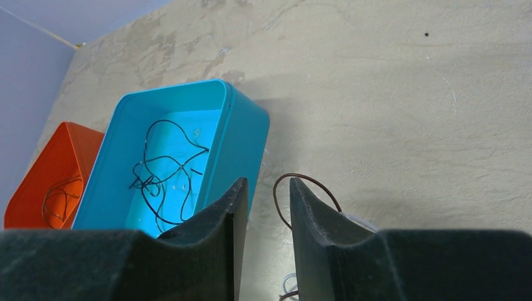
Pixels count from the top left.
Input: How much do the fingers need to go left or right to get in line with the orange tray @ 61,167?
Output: Left by 0.340 metres.
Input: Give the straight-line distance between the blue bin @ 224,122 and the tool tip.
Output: 0.083 metres.
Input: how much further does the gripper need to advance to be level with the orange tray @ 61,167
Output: 0.177 metres.
